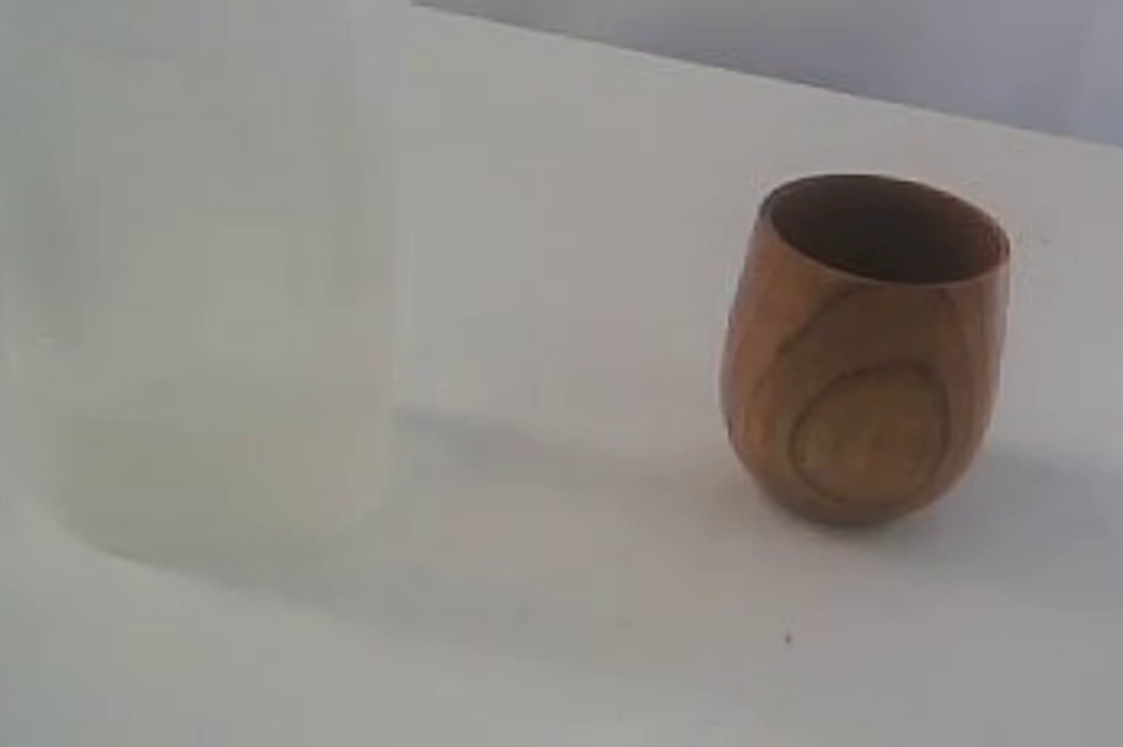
If this photo were flipped left to right, would the frosted cup at <163, 63> appear to the right or left of the wooden cup at <859, 370>? Return JSON.
Answer: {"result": "right"}
Of the two upright gridlines in a rule-of-thirds overlay, which one, left or right, is more distant from the frosted cup at <163, 63>? Return JSON.
Answer: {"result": "right"}
Does the wooden cup at <859, 370> come after or before the image centre in a right-to-left scan? Return JSON.
Answer: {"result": "before"}
If your eyes travel up the frame, which of the frosted cup at <163, 63> or the wooden cup at <859, 370> is the final one they meet? Return JSON.
Answer: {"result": "the frosted cup"}
